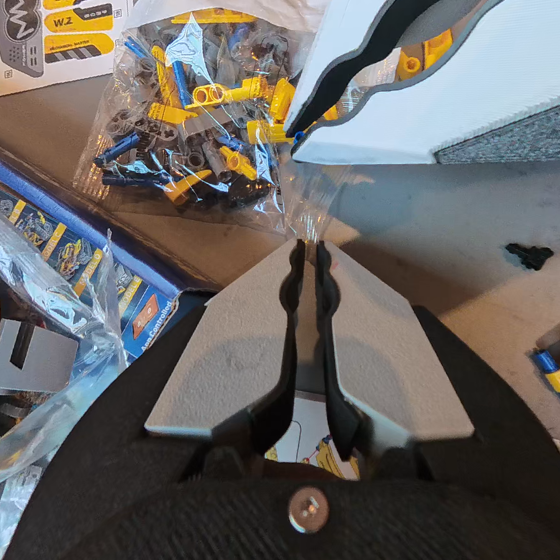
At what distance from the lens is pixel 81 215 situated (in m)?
0.111

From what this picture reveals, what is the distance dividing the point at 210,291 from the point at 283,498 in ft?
0.243

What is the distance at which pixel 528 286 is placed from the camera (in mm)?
133

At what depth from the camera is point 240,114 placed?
0.488 feet

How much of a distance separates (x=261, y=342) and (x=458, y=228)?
0.108 meters

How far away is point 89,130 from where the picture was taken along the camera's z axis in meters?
0.184

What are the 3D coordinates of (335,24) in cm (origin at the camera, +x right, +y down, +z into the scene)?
(1.7, -7.5, 9.6)

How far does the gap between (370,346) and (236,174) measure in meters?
0.103

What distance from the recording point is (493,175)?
14.1 cm

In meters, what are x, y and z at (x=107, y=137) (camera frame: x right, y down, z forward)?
(-0.081, -0.068, 0.169)

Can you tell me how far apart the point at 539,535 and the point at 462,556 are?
14 mm

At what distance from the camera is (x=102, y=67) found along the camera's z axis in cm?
18.7

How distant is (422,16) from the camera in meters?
0.103

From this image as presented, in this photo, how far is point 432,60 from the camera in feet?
0.477

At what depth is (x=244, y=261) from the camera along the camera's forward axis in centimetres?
16.0

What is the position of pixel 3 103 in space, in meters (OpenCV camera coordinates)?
(-0.147, -0.096, 0.196)

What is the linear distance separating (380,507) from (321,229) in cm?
11.9
